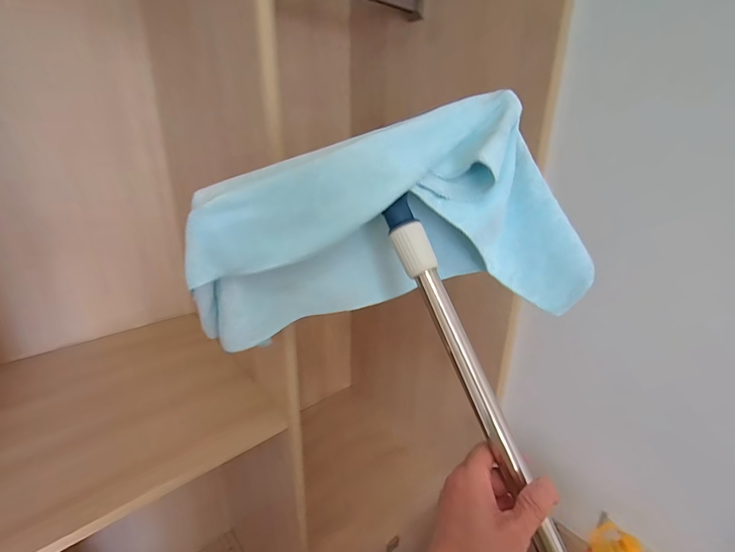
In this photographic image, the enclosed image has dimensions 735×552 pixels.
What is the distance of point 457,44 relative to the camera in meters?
0.791

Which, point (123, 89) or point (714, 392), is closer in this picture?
point (714, 392)

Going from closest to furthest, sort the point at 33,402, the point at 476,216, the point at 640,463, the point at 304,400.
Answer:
the point at 476,216 < the point at 33,402 < the point at 640,463 < the point at 304,400

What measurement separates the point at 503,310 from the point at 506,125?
545mm

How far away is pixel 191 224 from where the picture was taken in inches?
12.43

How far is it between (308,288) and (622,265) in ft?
2.162

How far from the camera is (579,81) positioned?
692mm

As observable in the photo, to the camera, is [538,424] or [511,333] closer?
[511,333]

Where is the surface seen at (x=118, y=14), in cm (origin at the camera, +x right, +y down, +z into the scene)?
(-47.5, -49.8, 69.6)

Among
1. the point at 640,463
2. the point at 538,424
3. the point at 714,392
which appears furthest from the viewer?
the point at 538,424

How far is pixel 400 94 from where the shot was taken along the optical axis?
0.934 metres

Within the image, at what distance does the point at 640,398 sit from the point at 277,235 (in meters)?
0.855

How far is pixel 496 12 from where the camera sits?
0.709 metres

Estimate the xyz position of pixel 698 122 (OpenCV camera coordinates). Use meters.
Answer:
(0.433, -0.200, 0.477)

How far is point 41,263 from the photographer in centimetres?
73.6

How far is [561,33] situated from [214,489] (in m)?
1.471

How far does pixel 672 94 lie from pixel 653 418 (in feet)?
2.086

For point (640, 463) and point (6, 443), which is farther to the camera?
point (640, 463)

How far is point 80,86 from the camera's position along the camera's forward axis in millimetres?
703

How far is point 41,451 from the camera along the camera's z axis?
70.2 centimetres

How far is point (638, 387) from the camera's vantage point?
777 millimetres

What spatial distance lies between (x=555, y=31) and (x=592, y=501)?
40.72 inches

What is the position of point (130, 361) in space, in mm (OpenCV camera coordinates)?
(-601, 216, 925)
